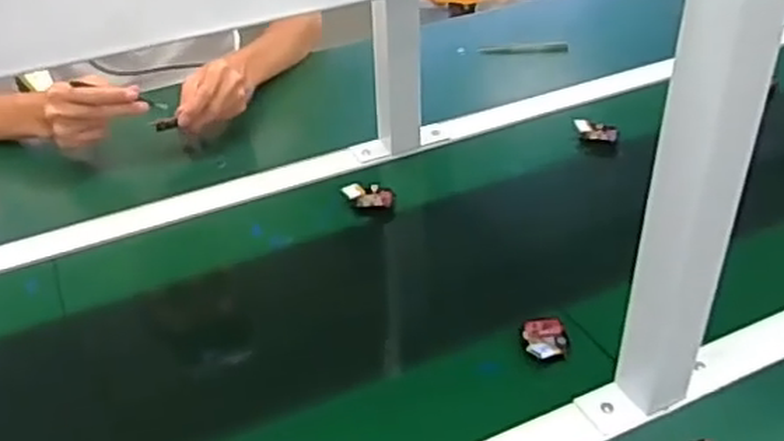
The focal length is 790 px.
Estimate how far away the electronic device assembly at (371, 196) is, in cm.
87.6
